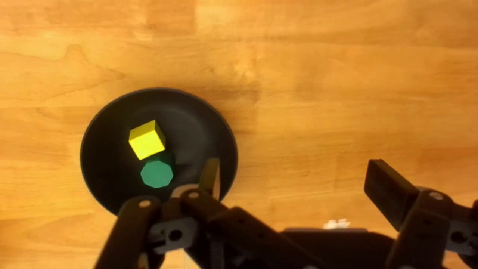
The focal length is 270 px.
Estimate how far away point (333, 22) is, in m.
0.343
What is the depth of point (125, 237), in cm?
8.9
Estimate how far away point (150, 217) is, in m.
0.100
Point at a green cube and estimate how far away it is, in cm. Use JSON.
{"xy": [157, 174], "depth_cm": 34.4}
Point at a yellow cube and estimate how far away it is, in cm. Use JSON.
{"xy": [149, 143], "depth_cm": 32.2}
